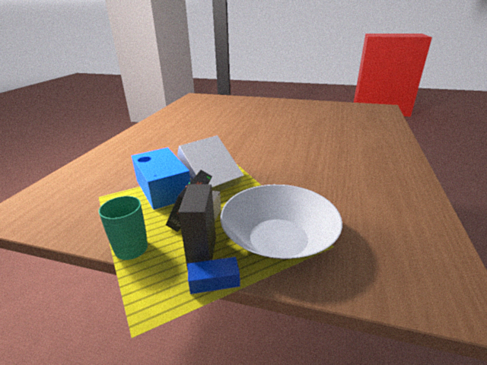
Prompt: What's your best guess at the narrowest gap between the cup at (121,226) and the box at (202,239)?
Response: 0.077 meters

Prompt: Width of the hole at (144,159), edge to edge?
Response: 0.031 meters

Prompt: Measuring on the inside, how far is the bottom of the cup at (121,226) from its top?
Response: 0.088 meters

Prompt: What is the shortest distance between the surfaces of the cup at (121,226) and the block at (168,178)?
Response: 0.085 meters

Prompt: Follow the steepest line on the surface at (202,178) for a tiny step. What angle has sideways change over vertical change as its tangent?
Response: 63 degrees

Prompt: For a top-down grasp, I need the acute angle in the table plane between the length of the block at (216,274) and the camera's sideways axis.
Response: 10 degrees

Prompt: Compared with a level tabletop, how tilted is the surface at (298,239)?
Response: 0 degrees

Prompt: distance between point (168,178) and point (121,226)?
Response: 0.173 meters

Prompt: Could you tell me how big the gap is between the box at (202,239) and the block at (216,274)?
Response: 0.005 meters

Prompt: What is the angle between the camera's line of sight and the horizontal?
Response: 30 degrees

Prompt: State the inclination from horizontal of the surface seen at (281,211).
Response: 45 degrees

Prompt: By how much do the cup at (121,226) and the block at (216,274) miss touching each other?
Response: 0.100 meters

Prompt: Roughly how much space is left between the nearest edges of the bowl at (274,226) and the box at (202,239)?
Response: 0.012 meters

